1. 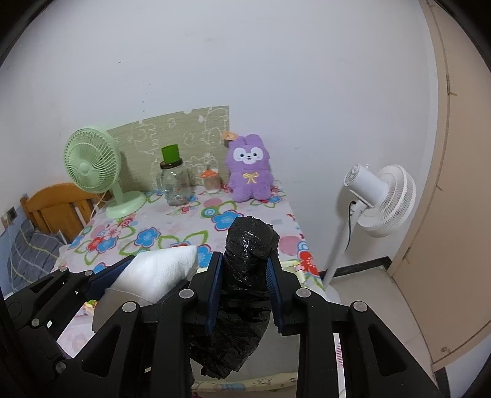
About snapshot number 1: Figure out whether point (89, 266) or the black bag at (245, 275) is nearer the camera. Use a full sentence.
Comparing the black bag at (245, 275) with point (89, 266), the nearer to the camera is the black bag at (245, 275).
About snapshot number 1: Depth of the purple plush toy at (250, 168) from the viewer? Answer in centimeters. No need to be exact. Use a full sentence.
Relative to the camera, the purple plush toy at (250, 168) sits at a depth of 54 cm.
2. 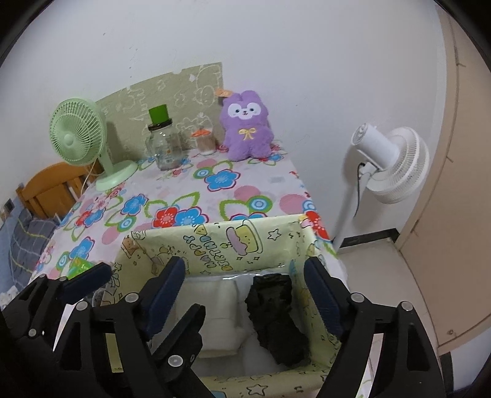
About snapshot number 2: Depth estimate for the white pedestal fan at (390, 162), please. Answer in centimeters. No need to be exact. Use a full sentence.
Judging by eye, the white pedestal fan at (390, 162) is 45 cm from the camera.
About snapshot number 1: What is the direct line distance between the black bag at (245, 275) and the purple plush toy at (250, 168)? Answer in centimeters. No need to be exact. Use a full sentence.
The segment joining the black bag at (245, 275) and the purple plush toy at (250, 168) has a length of 47 cm.
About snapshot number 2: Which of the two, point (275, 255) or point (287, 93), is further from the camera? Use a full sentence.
Between point (275, 255) and point (287, 93), the greater distance from the camera belongs to point (287, 93).
